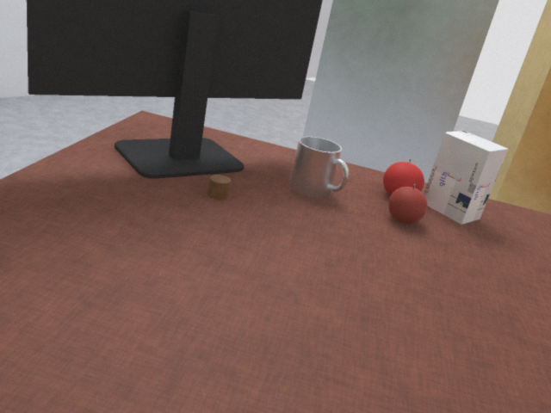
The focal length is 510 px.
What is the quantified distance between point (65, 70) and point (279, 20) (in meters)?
0.42

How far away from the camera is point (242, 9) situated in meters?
0.95

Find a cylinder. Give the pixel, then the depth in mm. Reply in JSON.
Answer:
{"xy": [219, 187], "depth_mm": 877}

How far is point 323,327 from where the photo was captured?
24.65 inches

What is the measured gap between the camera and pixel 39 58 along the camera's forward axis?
795 mm

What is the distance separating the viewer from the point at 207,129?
1221 millimetres

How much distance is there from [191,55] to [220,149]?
0.23m

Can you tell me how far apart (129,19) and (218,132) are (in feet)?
1.33

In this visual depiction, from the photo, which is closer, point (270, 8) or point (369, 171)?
point (270, 8)

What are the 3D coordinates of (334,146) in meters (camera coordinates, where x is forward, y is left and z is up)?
(1.003, -0.115, 0.117)

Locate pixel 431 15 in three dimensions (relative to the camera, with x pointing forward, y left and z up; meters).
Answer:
(2.689, -0.817, 0.997)

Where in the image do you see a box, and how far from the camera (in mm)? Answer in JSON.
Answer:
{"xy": [463, 175], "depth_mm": 975}

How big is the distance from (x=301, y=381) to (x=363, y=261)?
294mm

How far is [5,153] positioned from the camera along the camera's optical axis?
2.42m

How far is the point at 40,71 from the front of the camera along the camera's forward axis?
0.80m

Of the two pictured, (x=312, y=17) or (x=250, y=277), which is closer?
(x=250, y=277)

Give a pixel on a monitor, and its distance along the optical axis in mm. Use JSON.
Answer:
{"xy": [172, 64], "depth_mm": 922}

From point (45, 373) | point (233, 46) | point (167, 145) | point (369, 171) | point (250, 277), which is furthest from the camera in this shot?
point (369, 171)

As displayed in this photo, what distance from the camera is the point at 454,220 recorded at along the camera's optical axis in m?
1.00

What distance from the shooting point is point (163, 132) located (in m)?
1.14

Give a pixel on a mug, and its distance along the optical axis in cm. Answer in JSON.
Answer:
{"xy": [317, 167], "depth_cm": 95.3}
